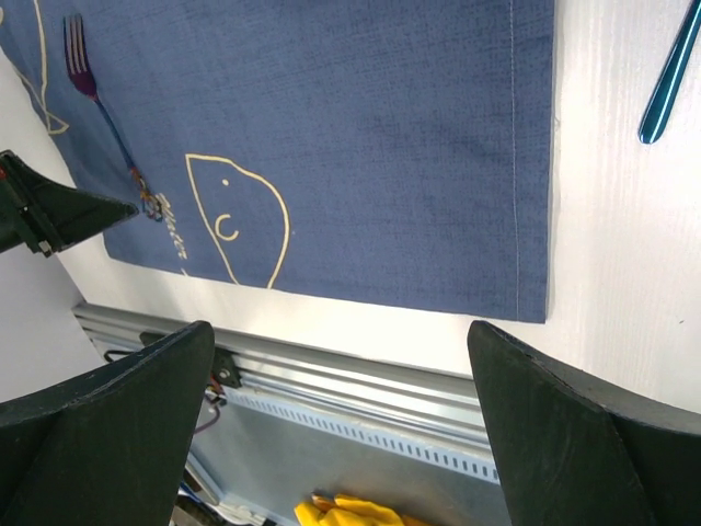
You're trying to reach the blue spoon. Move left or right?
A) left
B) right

B

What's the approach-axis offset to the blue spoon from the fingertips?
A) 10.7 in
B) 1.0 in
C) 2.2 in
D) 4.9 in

D

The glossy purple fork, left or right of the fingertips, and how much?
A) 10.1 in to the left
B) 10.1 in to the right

A

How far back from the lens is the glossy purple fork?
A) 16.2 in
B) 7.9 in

A

